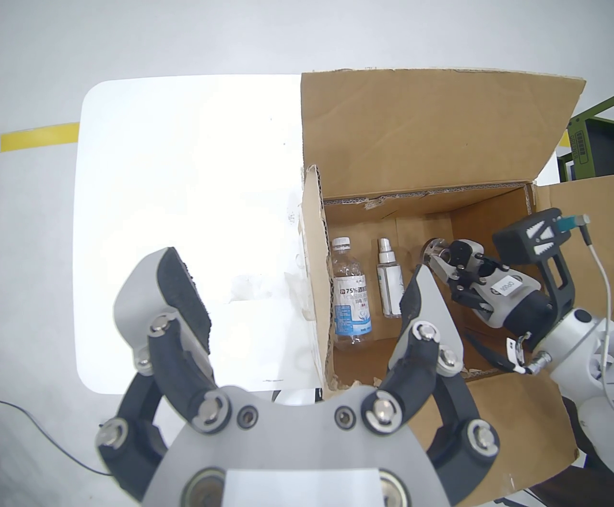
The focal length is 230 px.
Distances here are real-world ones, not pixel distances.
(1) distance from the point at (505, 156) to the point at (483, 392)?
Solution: 28.2 centimeters
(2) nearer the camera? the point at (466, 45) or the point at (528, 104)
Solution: The point at (528, 104)
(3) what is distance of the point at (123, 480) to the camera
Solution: 5.6 centimeters
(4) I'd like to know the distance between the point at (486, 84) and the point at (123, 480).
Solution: 33.8 centimeters
